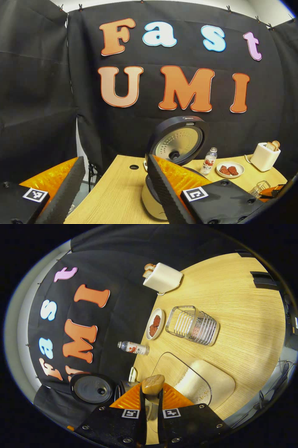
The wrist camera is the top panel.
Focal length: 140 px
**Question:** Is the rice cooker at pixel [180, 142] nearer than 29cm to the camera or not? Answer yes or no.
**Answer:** No.

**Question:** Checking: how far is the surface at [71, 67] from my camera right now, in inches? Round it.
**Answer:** 33in.

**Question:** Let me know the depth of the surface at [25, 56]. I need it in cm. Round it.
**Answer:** 41cm.

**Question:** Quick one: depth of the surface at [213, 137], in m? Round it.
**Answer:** 0.88m.

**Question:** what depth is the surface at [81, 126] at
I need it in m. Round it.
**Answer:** 0.96m.

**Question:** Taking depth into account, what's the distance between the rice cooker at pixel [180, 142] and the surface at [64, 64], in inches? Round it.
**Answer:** 36in.

